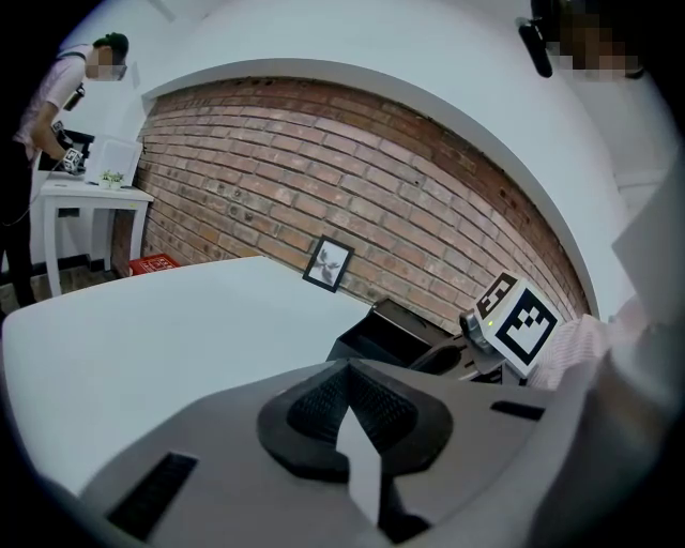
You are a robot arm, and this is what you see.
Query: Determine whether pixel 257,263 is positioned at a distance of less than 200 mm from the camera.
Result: No
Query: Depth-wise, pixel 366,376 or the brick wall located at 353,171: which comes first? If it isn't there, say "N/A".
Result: pixel 366,376
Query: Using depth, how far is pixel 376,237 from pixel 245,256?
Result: Estimated: 458 mm.
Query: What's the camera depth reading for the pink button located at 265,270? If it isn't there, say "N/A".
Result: N/A
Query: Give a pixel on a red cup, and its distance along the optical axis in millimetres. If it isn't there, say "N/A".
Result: N/A
